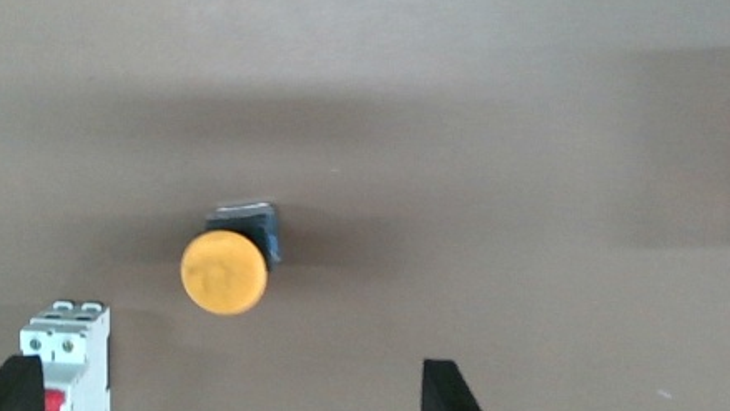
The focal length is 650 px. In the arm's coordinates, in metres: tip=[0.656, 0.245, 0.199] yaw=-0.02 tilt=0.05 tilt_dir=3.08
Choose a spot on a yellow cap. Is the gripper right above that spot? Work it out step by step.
Yellow cap: at (223, 268)
Spot straight below the gripper: (276, 210)
Offset right in the image ≈ -0.021 m
Offset up in the image ≈ -0.011 m
Image right, in the arm's axes = (cos(yaw), sin(yaw)) = (cos(-0.02), sin(-0.02)) = (1.000, -0.020)
Image up, in the arm's axes = (-sin(yaw), cos(yaw)) = (0.020, 1.000)
Move = offset right * image right + offset up * image up = -0.021 * (1.000, -0.020) + (-0.011) * (0.020, 1.000) = (-0.021, -0.011) m
Goal = tip + move = (0.656, 0.245) + (-0.021, -0.011) = (0.635, 0.234) m
Length of the move = sqrt((-0.021)^2 + (-0.011)^2) = 0.024 m
Lined up (within 0.02 m)? 0.024 >= 0.02, so no
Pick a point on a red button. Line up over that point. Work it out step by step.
Red button: at (57, 401)
Spot straight below the gripper: (276, 210)
Offset right in the image ≈ -0.107 m
Offset up in the image ≈ -0.084 m
Image right, in the arm's axes = (cos(yaw), sin(yaw)) = (cos(-0.02), sin(-0.02)) = (1.000, -0.020)
Image up, in the arm's axes = (-sin(yaw), cos(yaw)) = (0.020, 1.000)
Move = offset right * image right + offset up * image up = -0.107 * (1.000, -0.020) + (-0.084) * (0.020, 1.000) = (-0.109, -0.082) m
Goal = tip + move = (0.656, 0.245) + (-0.109, -0.082) = (0.547, 0.163) m
Length of the move = sqrt((-0.109)^2 + (-0.082)^2) = 0.136 m
Lined up before moving (within 0.02 m)? 0.136 >= 0.02, so no
